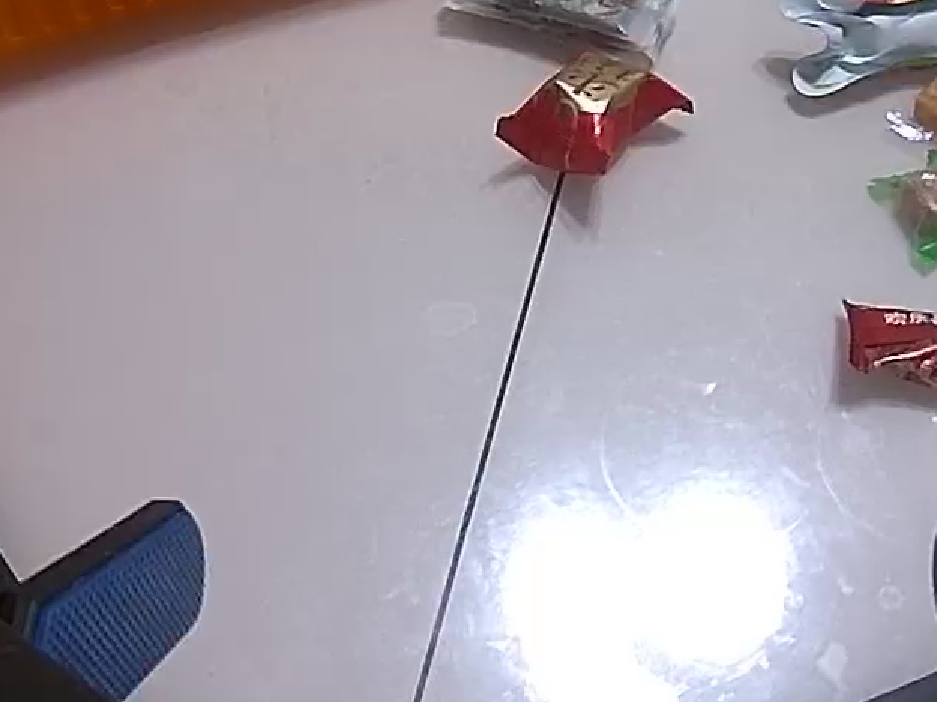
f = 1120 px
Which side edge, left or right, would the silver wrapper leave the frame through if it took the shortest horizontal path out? right
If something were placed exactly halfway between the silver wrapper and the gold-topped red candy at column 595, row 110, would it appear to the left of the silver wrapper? yes
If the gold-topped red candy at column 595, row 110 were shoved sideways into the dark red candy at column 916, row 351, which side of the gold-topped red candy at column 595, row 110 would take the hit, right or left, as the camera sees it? right
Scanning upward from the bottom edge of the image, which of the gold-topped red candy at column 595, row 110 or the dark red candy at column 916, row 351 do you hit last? the gold-topped red candy
